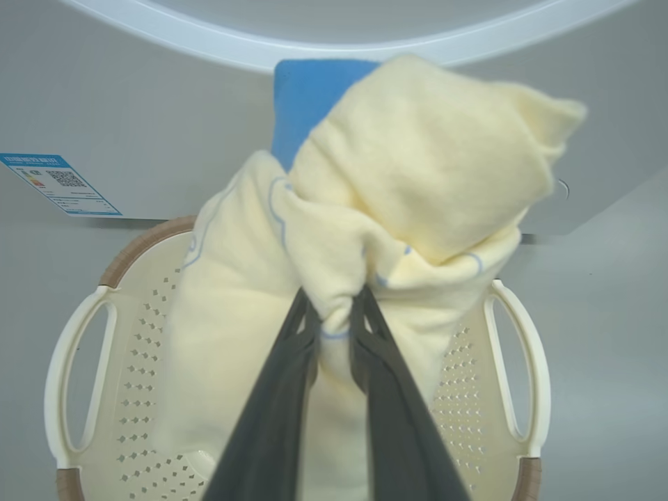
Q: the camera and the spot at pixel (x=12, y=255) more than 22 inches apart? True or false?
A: False
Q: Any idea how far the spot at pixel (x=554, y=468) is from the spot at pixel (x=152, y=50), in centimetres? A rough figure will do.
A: 49 centimetres
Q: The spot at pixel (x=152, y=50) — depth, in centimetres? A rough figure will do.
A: 21 centimetres
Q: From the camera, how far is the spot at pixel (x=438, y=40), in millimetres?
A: 210 millimetres
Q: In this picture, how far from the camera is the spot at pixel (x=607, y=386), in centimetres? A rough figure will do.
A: 37 centimetres
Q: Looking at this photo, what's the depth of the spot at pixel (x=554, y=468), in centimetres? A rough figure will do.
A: 33 centimetres
